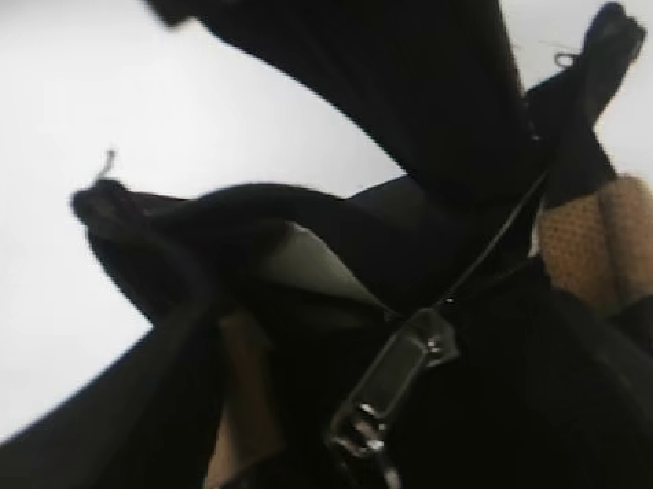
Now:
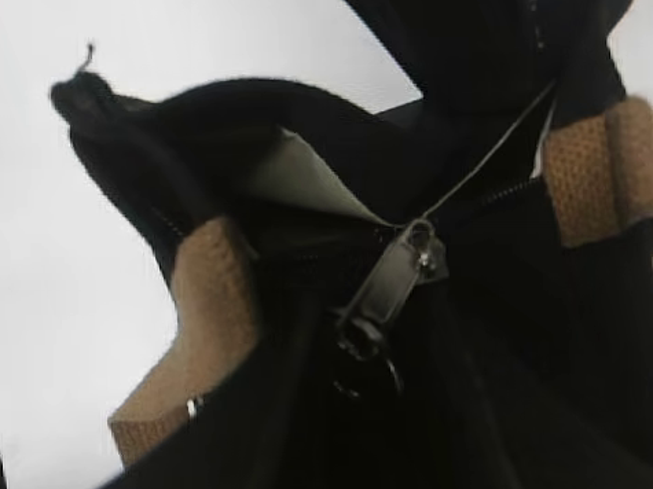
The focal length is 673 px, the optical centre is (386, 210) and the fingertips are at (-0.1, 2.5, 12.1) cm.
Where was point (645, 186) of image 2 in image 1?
[642, 263]
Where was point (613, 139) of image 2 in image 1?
[607, 218]
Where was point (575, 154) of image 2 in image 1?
[570, 233]
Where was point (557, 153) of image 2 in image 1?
[552, 232]
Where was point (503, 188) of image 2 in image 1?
[504, 270]
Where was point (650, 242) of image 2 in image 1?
[652, 317]
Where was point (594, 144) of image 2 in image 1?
[588, 223]
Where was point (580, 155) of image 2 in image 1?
[576, 234]
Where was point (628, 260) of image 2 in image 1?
[631, 336]
